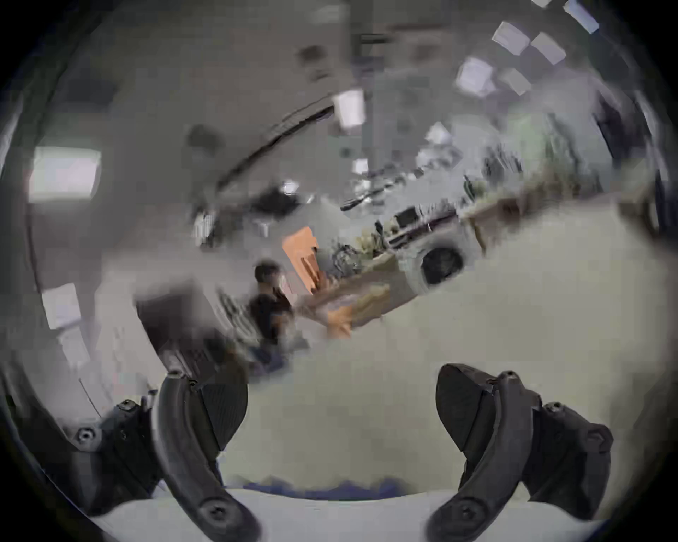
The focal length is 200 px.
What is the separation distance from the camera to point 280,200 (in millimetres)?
5479

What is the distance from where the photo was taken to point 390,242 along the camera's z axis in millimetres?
1426

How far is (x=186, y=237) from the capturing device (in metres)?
4.882

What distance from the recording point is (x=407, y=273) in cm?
145.3

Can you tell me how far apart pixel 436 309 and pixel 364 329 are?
1.244 feet

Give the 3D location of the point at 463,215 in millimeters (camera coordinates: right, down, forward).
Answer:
(944, -430, 1307)

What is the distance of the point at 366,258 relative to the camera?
5.708ft

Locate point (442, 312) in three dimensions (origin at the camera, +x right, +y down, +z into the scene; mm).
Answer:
(366, 144, 644)

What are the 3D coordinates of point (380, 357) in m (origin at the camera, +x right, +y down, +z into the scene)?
(0.143, 0.299, 0.652)

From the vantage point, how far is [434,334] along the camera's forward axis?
576 mm

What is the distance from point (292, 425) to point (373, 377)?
328 millimetres

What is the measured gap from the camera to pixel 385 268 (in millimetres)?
1530

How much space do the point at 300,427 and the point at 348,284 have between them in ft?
3.832

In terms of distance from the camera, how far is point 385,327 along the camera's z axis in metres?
0.826

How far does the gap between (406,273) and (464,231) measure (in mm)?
556

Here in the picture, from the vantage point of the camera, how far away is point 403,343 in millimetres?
636
